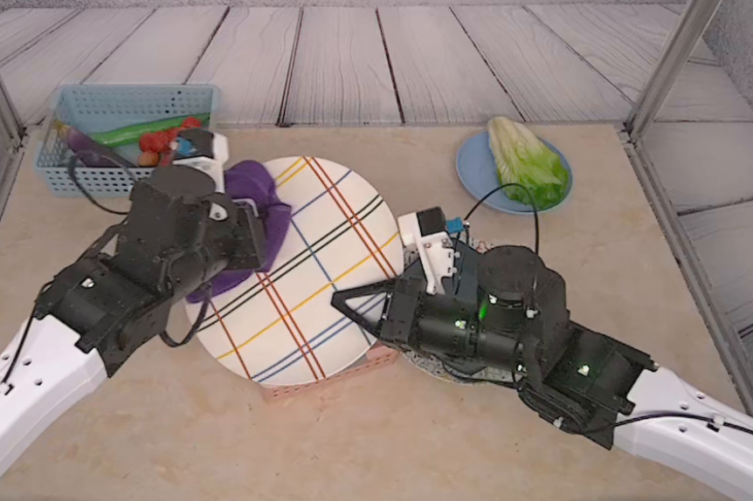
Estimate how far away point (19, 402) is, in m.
0.453
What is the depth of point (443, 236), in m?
0.664
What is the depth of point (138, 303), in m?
0.509
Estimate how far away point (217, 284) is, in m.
0.622
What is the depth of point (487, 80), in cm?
120.1
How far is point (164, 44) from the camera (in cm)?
113.4
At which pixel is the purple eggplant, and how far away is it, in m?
(88, 151), 1.173 m
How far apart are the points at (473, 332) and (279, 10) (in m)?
0.663
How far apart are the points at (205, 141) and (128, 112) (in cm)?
62.7
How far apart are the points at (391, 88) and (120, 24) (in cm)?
48.9
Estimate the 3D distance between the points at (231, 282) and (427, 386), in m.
0.359
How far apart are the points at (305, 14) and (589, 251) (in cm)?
60.1
